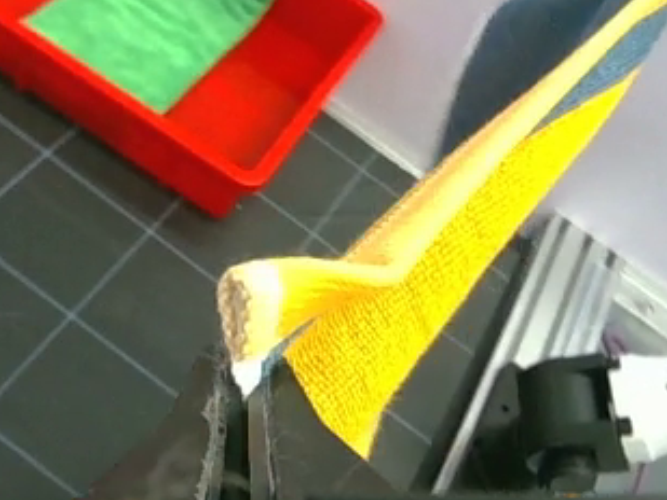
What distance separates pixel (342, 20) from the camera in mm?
855 mm
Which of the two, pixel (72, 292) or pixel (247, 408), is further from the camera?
pixel (72, 292)
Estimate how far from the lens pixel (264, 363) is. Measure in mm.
131 mm
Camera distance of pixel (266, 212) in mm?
754 mm
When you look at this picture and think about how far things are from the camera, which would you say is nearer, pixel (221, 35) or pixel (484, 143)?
pixel (484, 143)
